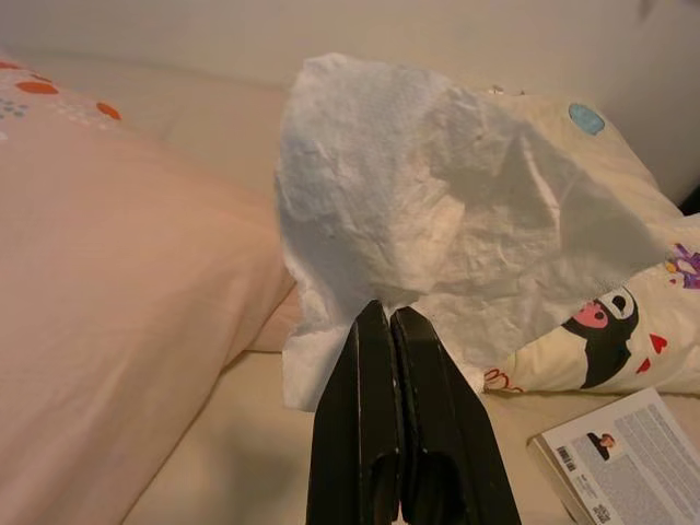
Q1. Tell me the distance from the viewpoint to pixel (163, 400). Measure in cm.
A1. Roughly 34.8 centimetres from the viewpoint.

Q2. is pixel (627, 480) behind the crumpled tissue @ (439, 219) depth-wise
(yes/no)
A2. Yes

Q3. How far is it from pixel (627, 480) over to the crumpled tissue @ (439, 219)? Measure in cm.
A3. Around 54.0 centimetres, point to point.

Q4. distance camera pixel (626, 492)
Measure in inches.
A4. Looks like 18.9 inches.

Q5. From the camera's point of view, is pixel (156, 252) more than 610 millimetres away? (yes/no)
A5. No

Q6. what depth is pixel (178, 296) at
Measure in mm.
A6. Somewhere near 353 millimetres.

